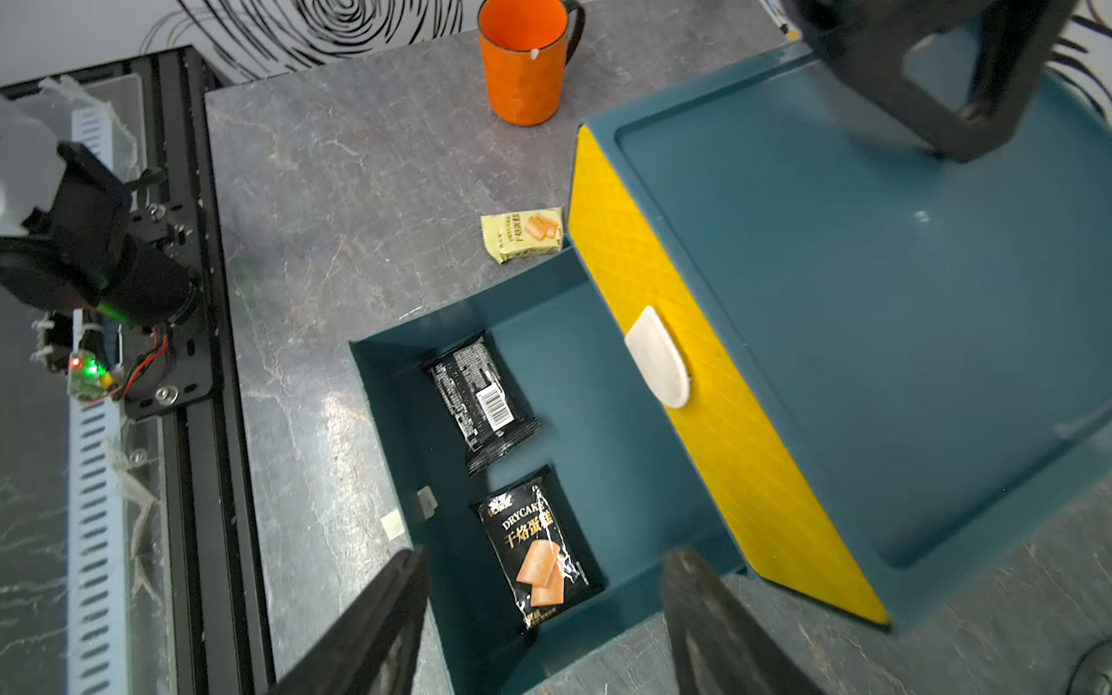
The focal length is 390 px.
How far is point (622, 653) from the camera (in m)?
0.291
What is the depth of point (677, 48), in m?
0.490
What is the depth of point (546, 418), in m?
0.273
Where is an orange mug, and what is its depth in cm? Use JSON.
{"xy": [523, 59], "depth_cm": 36.7}
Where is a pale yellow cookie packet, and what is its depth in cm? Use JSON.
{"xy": [523, 233], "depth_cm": 38.2}
